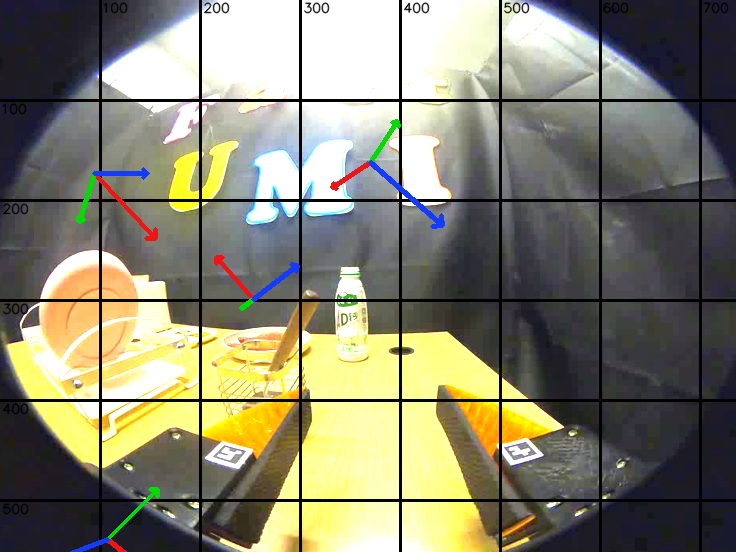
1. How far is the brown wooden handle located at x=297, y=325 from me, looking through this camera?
19.6 centimetres.
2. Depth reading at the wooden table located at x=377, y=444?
18.3 centimetres.
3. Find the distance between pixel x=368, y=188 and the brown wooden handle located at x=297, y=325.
64.4 centimetres.
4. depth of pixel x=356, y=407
26.3 centimetres.
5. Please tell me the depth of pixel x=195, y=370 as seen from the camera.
31.4 centimetres.
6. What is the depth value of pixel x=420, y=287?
71.8 centimetres.
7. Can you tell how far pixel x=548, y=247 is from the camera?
55.7 centimetres.
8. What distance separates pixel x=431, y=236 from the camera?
72.2 centimetres.
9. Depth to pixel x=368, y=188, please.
73.7 centimetres.
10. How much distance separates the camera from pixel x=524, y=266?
64.8 centimetres.
